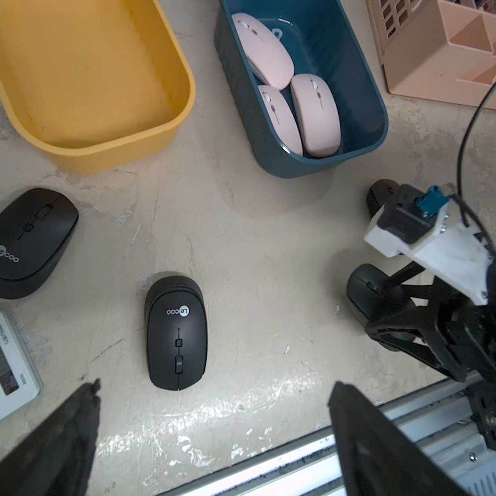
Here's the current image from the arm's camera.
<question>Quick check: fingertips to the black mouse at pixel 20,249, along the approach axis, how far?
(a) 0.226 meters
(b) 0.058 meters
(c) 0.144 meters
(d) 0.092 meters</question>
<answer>c</answer>
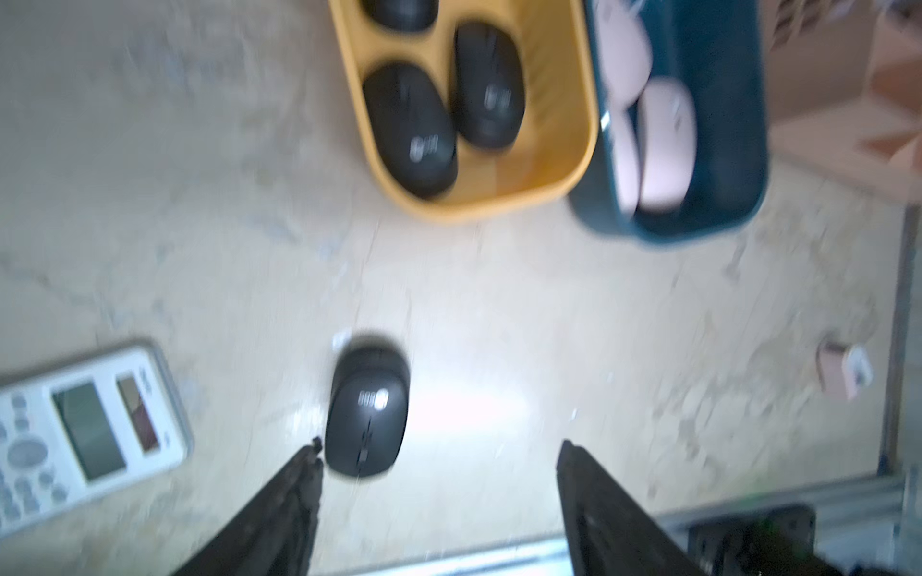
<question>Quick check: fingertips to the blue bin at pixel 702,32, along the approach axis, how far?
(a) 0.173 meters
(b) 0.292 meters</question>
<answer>b</answer>
